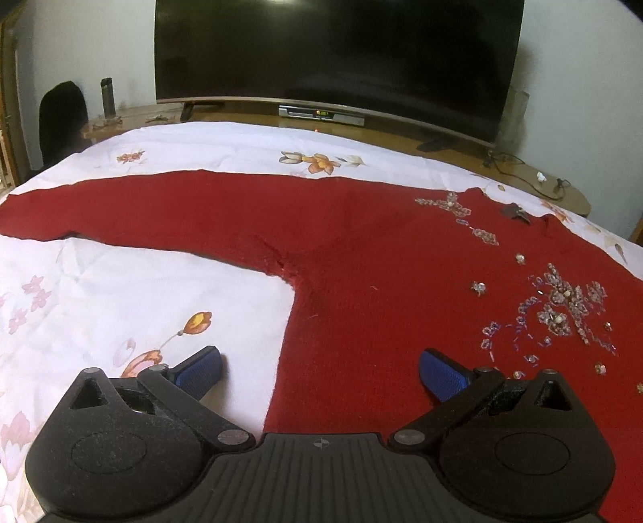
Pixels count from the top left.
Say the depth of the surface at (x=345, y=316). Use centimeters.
16.6 centimeters.
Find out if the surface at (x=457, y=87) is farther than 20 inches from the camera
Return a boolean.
True
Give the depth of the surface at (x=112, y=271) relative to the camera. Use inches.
6.9 inches.
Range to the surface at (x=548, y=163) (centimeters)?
91.3 centimeters.
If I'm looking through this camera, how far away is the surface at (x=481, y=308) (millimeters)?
186 millimeters.
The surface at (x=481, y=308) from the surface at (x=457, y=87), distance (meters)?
0.794 meters.
